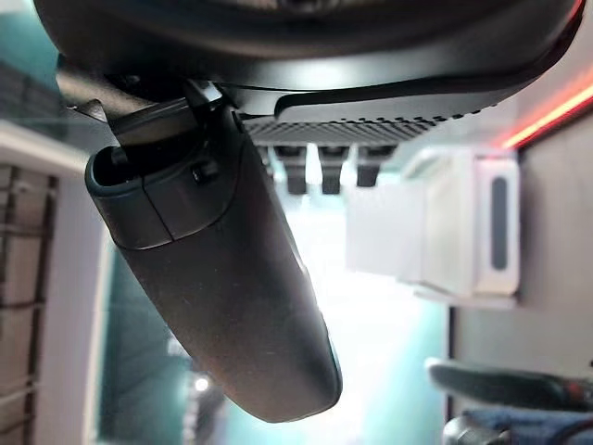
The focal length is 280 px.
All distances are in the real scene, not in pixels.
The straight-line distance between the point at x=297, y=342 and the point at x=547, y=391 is 36.3 cm.
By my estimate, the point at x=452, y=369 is 41.5 cm from the camera.
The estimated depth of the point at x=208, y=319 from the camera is 6.8 cm.
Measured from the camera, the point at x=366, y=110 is 6.6 cm away.
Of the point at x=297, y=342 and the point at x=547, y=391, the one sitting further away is the point at x=547, y=391.
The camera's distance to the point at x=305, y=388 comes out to 8.1 cm.
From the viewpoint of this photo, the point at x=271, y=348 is 7.3 cm away.
